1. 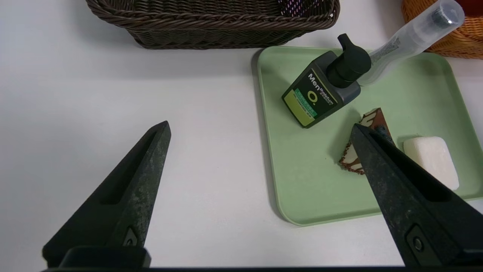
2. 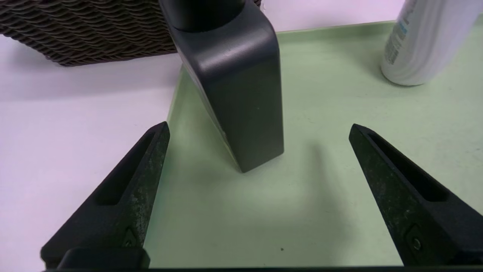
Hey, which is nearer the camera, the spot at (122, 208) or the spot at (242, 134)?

The spot at (122, 208)

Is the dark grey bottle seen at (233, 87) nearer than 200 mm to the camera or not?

Yes

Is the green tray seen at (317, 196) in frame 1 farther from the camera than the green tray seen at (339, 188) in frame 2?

Yes

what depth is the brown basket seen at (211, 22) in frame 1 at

About 266 mm

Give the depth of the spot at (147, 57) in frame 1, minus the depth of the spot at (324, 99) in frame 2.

153 mm

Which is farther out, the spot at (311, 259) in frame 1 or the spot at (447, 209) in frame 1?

The spot at (311, 259) in frame 1

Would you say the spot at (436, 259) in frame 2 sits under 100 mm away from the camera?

Yes

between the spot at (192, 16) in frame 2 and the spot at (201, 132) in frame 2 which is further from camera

The spot at (201, 132) in frame 2

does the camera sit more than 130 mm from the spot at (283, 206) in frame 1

Yes

